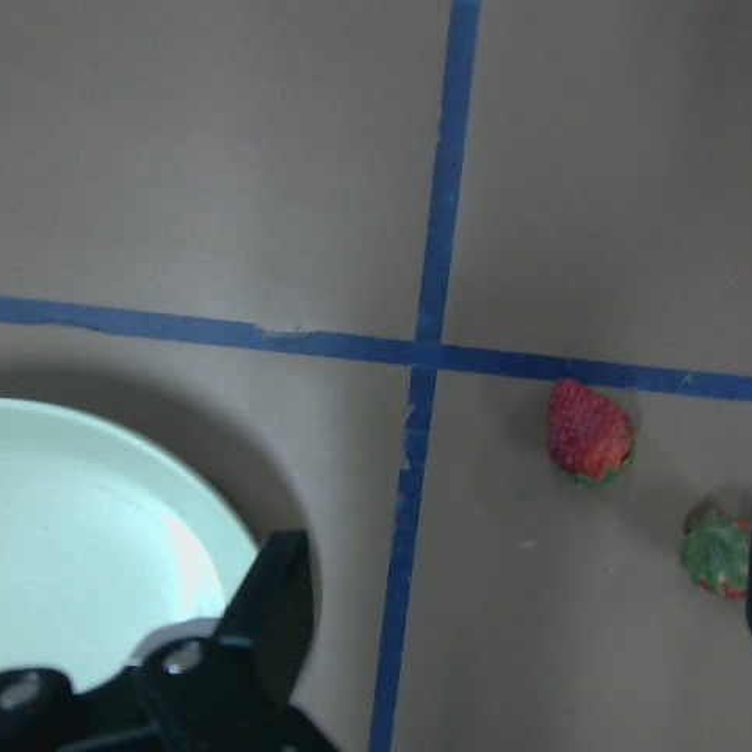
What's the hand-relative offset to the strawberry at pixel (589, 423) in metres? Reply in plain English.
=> 0.027 meters right, 0.001 meters up and 0.101 meters forward in the hand's frame.
